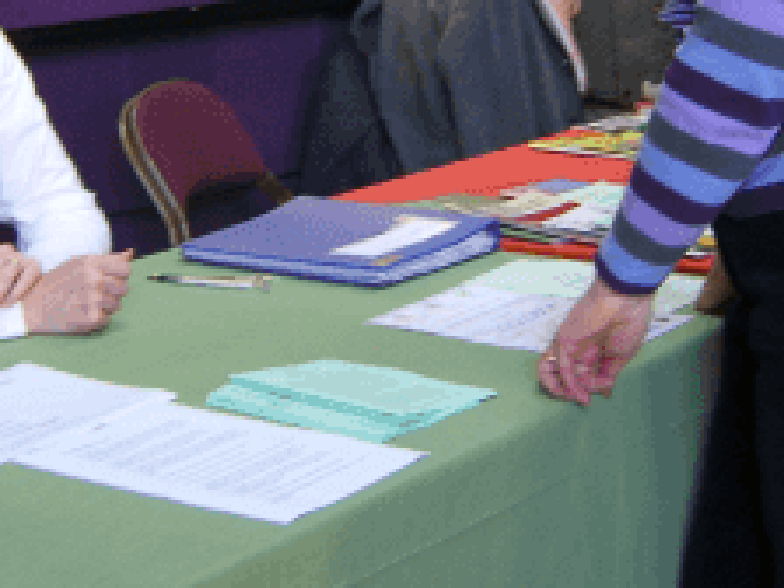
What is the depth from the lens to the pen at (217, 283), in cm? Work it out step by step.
Opposite edges: (147, 280), (271, 283)
Real size across the line of sight ~ 14.1 cm
Size in the image = sqrt((271 - 147)**2 + (283 - 280)**2) = 124 px
Focal length ~ 1710 px
Distance from the camera = focal length * real size / size in the image = 1710 * 14.1 / 124 = 194.4 cm
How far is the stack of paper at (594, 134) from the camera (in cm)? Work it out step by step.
Opposite edges: (528, 144), (636, 154)
Real size across the line of sight ~ 17.9 cm
Size in the image = sqrt((636 - 528)**2 + (154 - 144)**2) = 108 px
Distance from the camera = focal length * real size / size in the image = 1710 * 17.9 / 108 = 283.4 cm
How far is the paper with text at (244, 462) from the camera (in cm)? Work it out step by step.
Opposite edges: (18, 464), (420, 454)
Real size across the line of sight ~ 31.8 cm
Size in the image = sqrt((420 - 18)**2 + (464 - 454)**2) = 402 px
Distance from the camera = focal length * real size / size in the image = 1710 * 31.8 / 402 = 135.3 cm
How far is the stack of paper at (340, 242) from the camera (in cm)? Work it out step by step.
Opposite edges: (212, 232), (488, 254)
Real size across the line of sight ~ 33.9 cm
Size in the image = sqrt((488 - 212)**2 + (254 - 232)**2) = 277 px
Distance from the camera = focal length * real size / size in the image = 1710 * 33.9 / 277 = 209.3 cm
